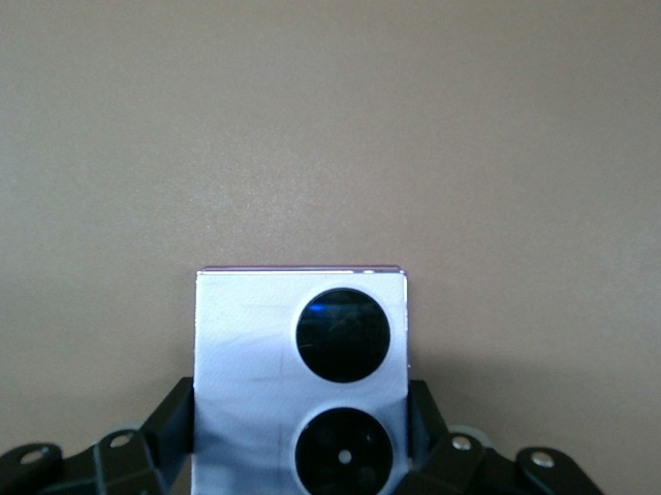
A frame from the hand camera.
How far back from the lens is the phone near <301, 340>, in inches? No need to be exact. 6in
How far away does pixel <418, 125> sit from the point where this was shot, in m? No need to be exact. 0.17m
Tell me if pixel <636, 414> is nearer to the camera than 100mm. no
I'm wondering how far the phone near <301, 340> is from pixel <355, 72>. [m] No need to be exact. 0.11m
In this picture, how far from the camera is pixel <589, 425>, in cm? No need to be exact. 15cm
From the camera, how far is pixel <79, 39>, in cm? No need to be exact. 17cm
